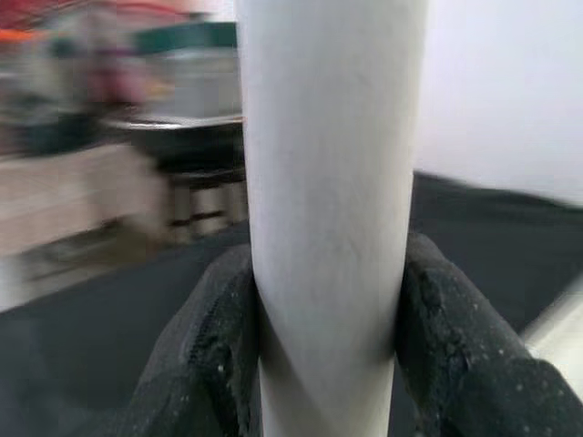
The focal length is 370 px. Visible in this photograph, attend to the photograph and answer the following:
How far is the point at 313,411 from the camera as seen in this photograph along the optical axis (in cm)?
7.9

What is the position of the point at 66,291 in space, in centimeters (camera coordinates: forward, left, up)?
(38.2, 23.0, -8.0)

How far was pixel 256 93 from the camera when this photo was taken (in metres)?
0.063

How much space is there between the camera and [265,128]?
0.205 feet

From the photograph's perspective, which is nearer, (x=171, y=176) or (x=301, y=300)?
(x=301, y=300)

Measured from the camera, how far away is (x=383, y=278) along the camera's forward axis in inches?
2.70

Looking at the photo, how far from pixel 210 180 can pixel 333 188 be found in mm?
909

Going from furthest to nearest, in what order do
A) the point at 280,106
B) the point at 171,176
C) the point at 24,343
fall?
the point at 171,176
the point at 24,343
the point at 280,106

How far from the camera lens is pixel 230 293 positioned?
0.071 m

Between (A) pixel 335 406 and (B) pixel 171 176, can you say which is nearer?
(A) pixel 335 406

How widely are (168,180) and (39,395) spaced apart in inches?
29.11

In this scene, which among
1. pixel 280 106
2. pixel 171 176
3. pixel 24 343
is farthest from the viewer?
pixel 171 176

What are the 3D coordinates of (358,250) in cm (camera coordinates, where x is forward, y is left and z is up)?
(6.5, -1.2, -0.6)

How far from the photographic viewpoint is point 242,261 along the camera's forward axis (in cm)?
8.0

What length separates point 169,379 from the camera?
57mm

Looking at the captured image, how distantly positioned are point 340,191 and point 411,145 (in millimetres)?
17

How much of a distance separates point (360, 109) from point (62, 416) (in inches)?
12.20

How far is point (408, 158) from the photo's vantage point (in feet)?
0.216

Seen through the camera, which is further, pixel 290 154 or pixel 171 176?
pixel 171 176

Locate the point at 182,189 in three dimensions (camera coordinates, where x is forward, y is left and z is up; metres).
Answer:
(1.004, 0.290, 0.066)

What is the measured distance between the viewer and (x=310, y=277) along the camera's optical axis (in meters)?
0.066

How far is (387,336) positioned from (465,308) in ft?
0.059

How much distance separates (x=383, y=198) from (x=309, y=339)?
0.100 ft
